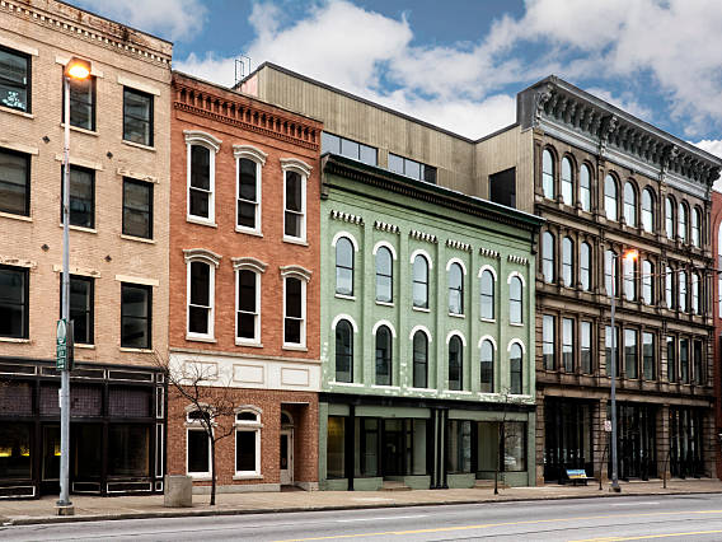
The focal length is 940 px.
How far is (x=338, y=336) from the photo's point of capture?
115ft

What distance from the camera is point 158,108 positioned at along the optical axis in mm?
29896

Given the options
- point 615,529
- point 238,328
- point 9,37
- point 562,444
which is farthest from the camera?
point 562,444

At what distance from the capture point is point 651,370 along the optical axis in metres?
51.5

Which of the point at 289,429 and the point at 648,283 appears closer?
the point at 289,429

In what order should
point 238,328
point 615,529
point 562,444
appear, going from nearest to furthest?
point 615,529
point 238,328
point 562,444

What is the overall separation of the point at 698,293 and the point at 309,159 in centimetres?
3103

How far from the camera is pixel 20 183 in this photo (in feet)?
87.6

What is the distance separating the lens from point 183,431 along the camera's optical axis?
29.6 metres

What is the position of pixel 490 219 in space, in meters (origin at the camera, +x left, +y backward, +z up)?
(-5.69, -41.55, 2.27)

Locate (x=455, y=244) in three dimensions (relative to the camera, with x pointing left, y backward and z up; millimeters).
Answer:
(-4024, -40017, 1107)

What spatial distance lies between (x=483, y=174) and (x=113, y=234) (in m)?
22.7

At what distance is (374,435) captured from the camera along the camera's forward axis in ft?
118

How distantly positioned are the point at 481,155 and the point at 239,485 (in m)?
22.4

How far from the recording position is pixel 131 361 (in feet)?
93.6

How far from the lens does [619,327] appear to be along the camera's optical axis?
49.0 meters

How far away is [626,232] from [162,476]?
30181 mm

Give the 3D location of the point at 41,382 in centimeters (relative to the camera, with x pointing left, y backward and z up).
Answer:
(899, -2643, -313)

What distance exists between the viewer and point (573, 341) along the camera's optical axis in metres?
45.8

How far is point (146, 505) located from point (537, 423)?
2302 centimetres

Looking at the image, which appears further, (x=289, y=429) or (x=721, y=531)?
(x=289, y=429)

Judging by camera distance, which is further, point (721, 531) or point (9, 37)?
point (9, 37)

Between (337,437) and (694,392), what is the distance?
2772 centimetres
